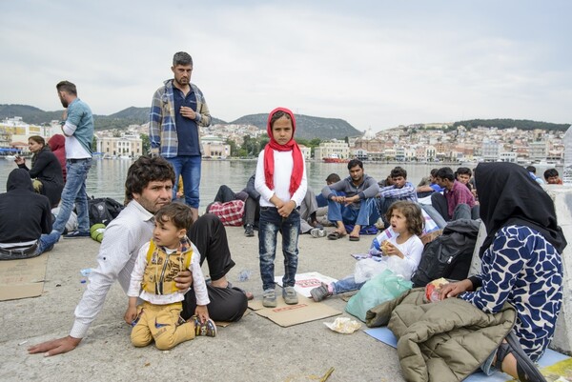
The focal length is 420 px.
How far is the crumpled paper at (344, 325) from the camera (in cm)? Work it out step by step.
Edge pixels: (323, 323), (361, 327)
Actual span ≈ 27.2 cm
Span in pixels = √((361 - 323)² + (327 - 323)²) = 38 px
Distance = focal length × actual span / span in pixels = 420 × 27.2 / 38 = 300.6 cm
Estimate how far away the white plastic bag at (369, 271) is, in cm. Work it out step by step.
Edge pixels: (353, 275), (385, 261)
Actual span ≈ 32.1 cm
Span in pixels = √((385 - 353)² + (275 - 261)²) = 35 px
Distance = focal length × actual span / span in pixels = 420 × 32.1 / 35 = 385.2 cm
